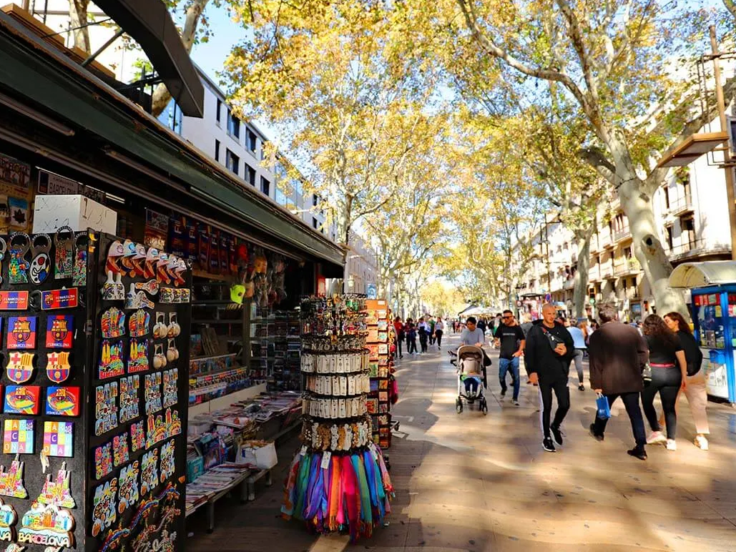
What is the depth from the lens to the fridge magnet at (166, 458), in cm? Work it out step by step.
Opposite edges: (167, 442), (167, 479)
True size parallel to the image plane ≈ 24.6 cm
Apparent size = 479 − 442 = 37 px
Focal length ≈ 480 px
Depth = focal length × true size / apparent size = 480 × 24.6 / 37 = 319.1 cm
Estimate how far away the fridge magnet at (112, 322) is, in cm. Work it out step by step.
Opposite edges: (112, 307), (112, 338)
True size parallel to the image plane ≈ 17.1 cm
Apparent size = 338 − 307 = 31 px
Depth = focal length × true size / apparent size = 480 × 17.1 / 31 = 264.8 cm
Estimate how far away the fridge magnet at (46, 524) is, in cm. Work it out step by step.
Opposite edges: (18, 528), (74, 527)
True size parallel to the image plane ≈ 27.9 cm
Apparent size = √((74 − 18)² + (528 − 527)²) = 56 px
Depth = focal length × true size / apparent size = 480 × 27.9 / 56 = 239.1 cm
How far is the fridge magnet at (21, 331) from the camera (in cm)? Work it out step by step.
Opposite edges: (21, 316), (21, 350)
True size parallel to the image plane ≈ 17.7 cm
Apparent size = 350 − 316 = 34 px
Depth = focal length × true size / apparent size = 480 × 17.7 / 34 = 249.9 cm
